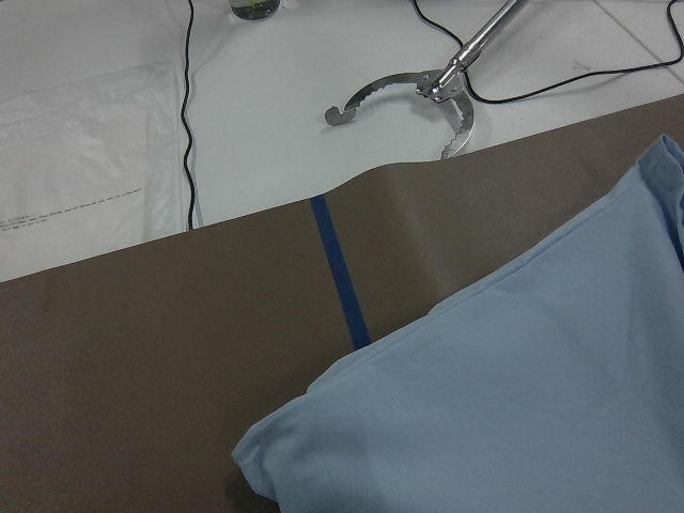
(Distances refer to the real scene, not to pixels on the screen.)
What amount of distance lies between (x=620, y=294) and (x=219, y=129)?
442 millimetres

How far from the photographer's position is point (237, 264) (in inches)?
12.86

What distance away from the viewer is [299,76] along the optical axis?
0.602 metres

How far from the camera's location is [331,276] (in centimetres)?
31.3

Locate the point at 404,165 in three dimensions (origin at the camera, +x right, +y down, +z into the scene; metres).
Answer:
(0.044, -0.066, 0.350)

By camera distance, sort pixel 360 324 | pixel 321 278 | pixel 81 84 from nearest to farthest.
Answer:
pixel 360 324 → pixel 321 278 → pixel 81 84

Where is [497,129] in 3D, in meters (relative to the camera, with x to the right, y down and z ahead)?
(0.160, -0.134, 0.514)

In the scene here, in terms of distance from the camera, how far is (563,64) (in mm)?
558

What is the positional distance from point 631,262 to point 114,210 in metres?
0.464

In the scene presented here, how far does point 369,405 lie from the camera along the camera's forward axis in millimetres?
251

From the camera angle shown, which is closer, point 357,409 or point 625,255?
point 357,409

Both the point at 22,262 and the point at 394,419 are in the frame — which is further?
the point at 22,262

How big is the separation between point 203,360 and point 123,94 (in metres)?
0.466

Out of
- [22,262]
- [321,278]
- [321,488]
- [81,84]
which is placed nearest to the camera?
[321,488]

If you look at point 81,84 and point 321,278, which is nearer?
point 321,278

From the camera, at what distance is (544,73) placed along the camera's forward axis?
554 mm

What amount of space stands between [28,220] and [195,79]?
10.09 inches

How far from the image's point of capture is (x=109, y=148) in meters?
0.568

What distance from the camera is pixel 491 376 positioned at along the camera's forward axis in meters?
0.266

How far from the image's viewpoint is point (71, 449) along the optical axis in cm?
27.2

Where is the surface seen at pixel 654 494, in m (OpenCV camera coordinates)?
(0.143, 0.108, 0.226)

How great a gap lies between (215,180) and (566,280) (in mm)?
362

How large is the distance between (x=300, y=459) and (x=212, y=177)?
0.355 m
